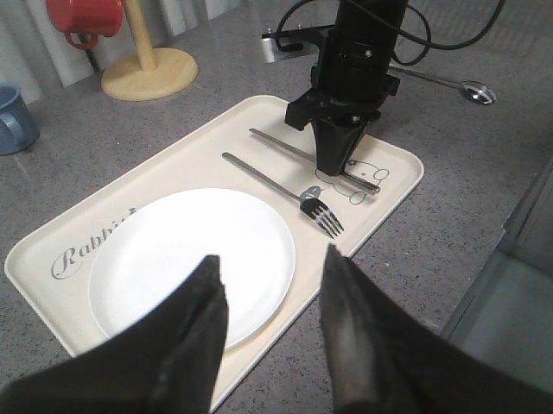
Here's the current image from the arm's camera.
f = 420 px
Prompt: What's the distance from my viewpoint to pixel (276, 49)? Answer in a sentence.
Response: The range from the camera to pixel (276, 49) is 40.2 cm.

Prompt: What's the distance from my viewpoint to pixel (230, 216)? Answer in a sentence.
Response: The range from the camera to pixel (230, 216) is 43.3 cm.

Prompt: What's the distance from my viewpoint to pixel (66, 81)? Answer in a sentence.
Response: The range from the camera to pixel (66, 81) is 67.9 cm.

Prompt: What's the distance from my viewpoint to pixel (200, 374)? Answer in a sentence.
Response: The range from the camera to pixel (200, 374) is 8.7 cm.

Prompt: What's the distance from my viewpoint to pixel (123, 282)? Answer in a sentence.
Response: The range from the camera to pixel (123, 282) is 38.5 cm.

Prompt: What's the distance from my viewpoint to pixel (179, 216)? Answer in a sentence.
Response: The range from the camera to pixel (179, 216) is 43.7 cm.

